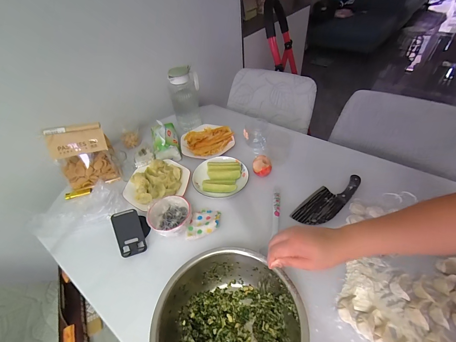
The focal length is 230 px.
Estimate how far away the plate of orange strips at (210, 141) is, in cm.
88.4
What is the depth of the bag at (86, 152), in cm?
75.1
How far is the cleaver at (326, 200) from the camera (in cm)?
67.7
